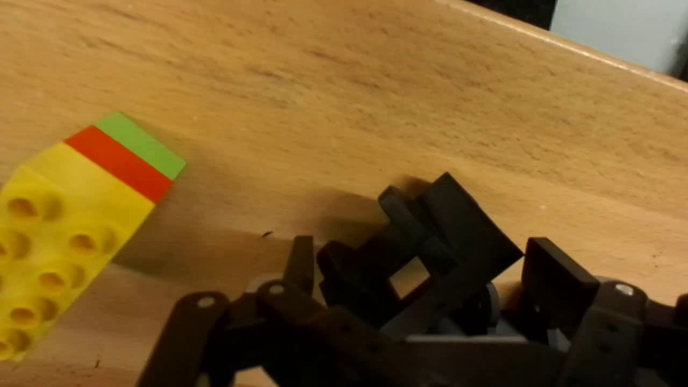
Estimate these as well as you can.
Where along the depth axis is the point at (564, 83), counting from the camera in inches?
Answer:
6.4 inches
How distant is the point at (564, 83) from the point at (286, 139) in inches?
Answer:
4.6 inches
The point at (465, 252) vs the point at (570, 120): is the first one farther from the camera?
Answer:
No
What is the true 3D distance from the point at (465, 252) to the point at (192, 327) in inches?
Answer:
3.8 inches
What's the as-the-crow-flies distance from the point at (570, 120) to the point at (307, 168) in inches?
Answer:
4.5 inches
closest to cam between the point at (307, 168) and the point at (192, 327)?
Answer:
The point at (192, 327)
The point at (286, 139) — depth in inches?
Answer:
6.4 inches
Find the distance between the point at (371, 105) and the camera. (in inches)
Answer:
6.3 inches
